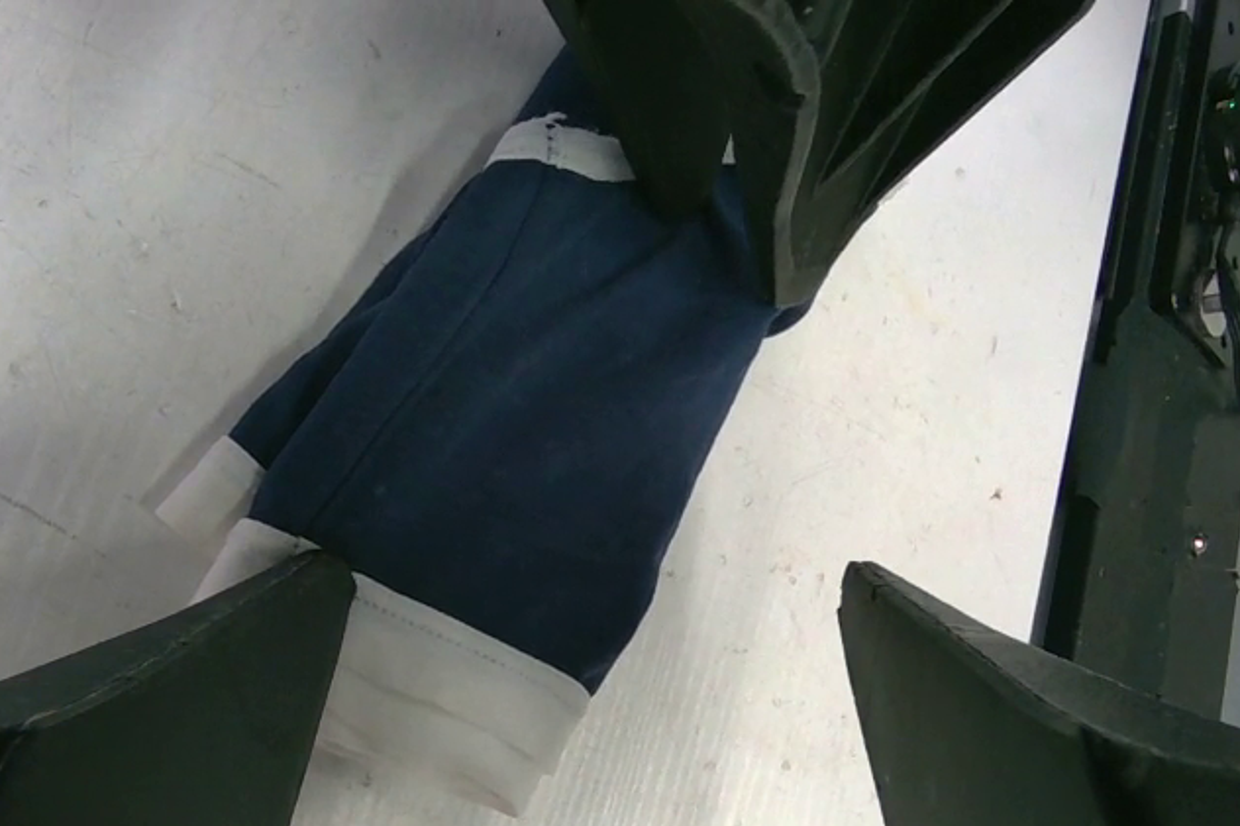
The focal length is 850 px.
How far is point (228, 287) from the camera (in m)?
0.15
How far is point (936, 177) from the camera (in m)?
0.27
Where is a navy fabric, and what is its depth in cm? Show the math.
Position in the image: (479, 440)
Edge pixels: (402, 591), (616, 182)
Apparent size = √((616 − 402)² + (591 − 182)²) = 462 px
True size ≈ 9.5 cm
Distance from the camera = focal length × true size ÷ apparent size = 850 × 9.5 ÷ 462 = 17.5 cm
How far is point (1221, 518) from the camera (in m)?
0.39
